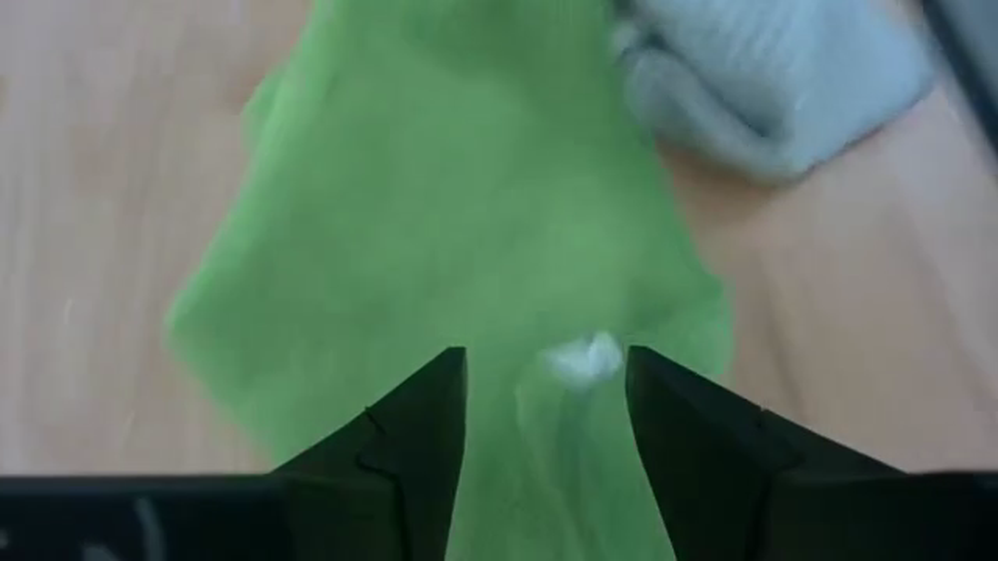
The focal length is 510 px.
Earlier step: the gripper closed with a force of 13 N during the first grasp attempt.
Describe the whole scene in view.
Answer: A crumpled green cloth lies on a light wooden surface, with a bluish-grey cloth near the top right. Two dark gripper fingers reach in from the bottom of the view, over the green cloth.
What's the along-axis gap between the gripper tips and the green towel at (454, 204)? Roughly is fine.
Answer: About 7 cm
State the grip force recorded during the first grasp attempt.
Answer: The grip force in the first grasp attempt was 13 N.
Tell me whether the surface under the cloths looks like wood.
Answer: Yes, the surface looks like light-coloured wood.
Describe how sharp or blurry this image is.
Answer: The image is blurry, with soft edges on the cloth and the surface beneath it.
